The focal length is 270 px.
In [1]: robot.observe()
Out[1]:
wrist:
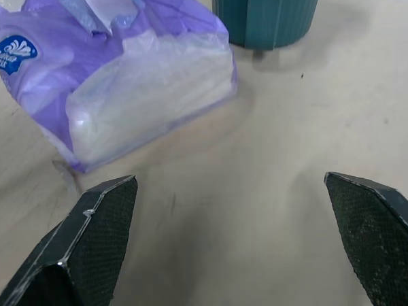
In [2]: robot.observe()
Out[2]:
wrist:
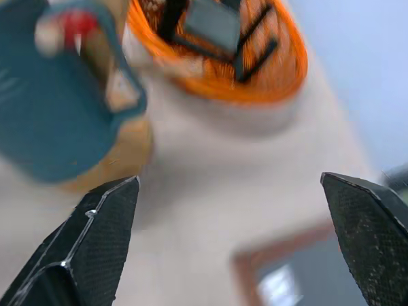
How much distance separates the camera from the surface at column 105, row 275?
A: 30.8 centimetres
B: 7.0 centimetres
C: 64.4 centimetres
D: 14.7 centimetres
B

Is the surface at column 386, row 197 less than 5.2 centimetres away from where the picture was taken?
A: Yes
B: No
B

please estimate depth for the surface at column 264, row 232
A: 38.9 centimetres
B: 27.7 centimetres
B

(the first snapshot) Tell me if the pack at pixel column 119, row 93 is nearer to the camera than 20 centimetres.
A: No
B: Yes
B

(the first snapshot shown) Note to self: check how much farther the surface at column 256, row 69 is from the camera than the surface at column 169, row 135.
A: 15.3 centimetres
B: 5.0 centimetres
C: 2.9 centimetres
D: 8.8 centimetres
C

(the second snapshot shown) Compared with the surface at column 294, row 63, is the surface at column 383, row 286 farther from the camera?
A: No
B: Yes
A

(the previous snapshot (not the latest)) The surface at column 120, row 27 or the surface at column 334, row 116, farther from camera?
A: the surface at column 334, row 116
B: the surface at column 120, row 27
A

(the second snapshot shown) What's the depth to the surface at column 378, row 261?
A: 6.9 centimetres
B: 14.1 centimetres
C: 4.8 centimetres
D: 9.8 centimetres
A

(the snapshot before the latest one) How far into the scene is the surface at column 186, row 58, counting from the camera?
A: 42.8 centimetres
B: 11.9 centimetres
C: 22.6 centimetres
B

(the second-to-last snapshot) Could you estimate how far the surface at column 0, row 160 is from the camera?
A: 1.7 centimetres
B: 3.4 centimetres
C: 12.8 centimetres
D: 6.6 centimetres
C

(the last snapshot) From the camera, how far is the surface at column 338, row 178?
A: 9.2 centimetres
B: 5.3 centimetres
A

